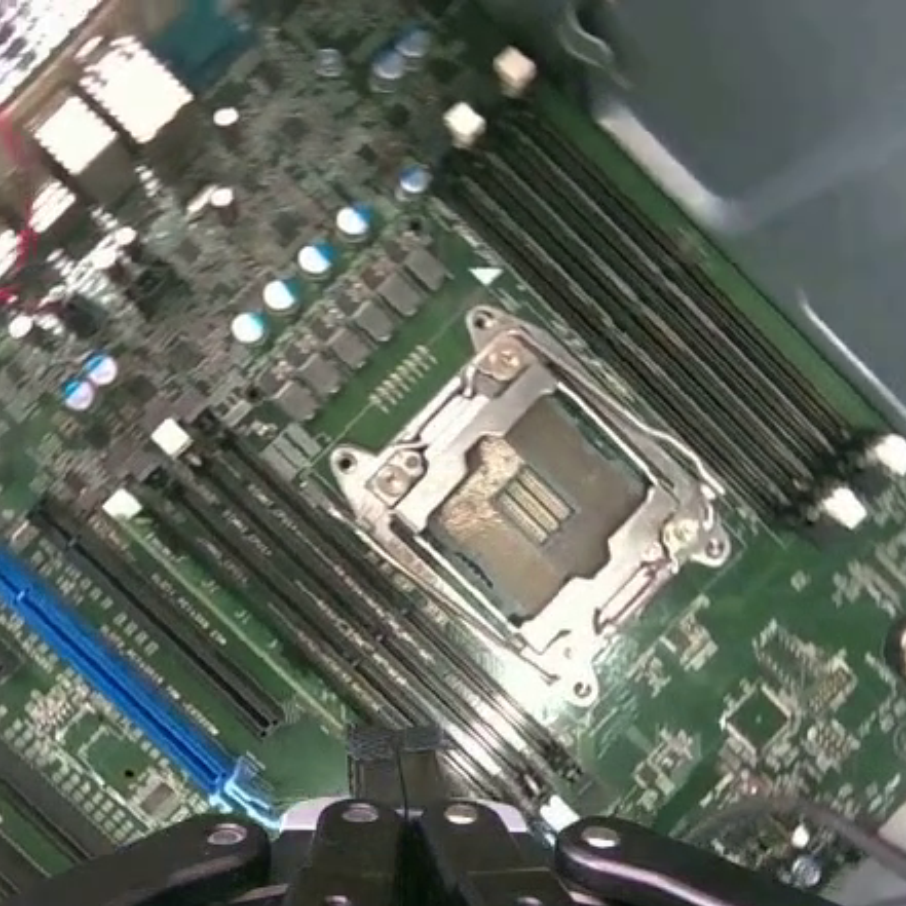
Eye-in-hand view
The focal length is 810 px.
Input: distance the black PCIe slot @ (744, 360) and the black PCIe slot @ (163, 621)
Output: 0.180 m
